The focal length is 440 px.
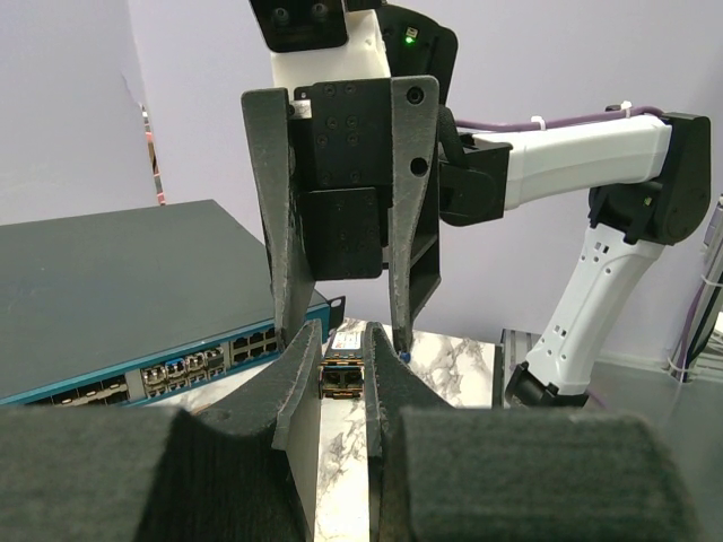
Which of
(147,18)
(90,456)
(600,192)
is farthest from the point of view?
(147,18)

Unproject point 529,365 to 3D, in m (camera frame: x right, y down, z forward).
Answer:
(0.203, 0.110, 0.545)

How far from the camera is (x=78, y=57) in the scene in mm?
732

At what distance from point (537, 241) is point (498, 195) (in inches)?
19.26

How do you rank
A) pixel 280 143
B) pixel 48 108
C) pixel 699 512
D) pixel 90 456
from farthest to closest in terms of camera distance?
pixel 48 108 > pixel 699 512 > pixel 280 143 > pixel 90 456

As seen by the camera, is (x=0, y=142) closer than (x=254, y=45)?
Yes

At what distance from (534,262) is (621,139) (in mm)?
446

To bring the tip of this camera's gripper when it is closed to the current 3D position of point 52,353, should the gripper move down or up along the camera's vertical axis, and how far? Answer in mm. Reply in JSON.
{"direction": "down", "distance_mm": 35}

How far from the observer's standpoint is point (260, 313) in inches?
14.61

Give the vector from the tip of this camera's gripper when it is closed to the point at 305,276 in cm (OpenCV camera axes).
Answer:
(-2.2, -1.9, 6.7)

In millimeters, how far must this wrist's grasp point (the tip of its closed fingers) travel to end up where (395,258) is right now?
45

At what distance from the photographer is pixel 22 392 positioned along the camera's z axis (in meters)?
0.27

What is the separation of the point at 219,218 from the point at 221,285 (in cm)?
16.0

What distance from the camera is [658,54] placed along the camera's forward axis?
60.8 centimetres

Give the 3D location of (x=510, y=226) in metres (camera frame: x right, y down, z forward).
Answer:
(0.257, -0.089, 0.784)

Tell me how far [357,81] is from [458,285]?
2.277 feet

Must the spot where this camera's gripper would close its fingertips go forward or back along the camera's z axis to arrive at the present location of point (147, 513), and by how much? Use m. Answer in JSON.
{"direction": "back", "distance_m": 0.115}

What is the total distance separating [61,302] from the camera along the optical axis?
0.36 m

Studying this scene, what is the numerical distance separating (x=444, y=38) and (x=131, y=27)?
78.5 cm

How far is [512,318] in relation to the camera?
86.6 centimetres

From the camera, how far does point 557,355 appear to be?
50.7cm

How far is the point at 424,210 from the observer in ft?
0.72

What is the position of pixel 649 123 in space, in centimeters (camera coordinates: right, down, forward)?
(24.7, -13.3, 38.1)

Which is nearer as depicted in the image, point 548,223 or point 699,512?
point 699,512

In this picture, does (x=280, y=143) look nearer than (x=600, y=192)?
Yes

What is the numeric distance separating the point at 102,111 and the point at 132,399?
0.69 m

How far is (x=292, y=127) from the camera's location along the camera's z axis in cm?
21.4
